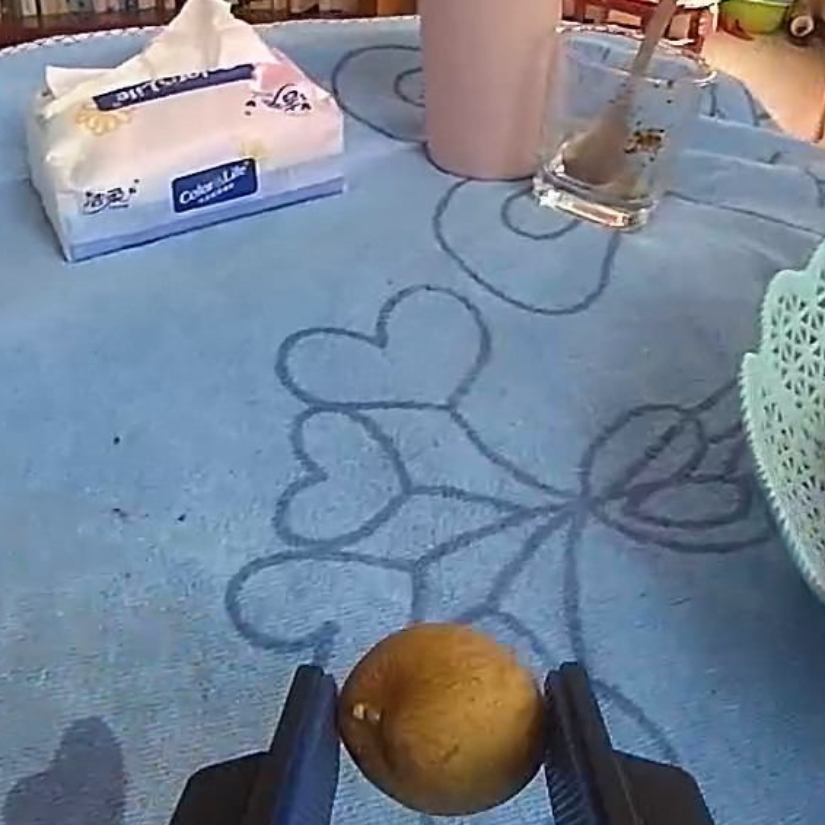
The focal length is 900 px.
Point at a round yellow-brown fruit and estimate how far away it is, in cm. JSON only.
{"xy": [439, 716], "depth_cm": 10.9}
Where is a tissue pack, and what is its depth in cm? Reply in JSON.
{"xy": [178, 150], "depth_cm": 32.9}
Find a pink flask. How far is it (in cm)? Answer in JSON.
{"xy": [483, 2], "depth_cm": 34.3}
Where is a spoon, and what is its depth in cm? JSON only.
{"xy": [620, 139], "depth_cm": 35.2}
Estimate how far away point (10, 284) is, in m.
0.318
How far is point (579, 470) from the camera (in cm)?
26.6
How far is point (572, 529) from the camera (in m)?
0.249
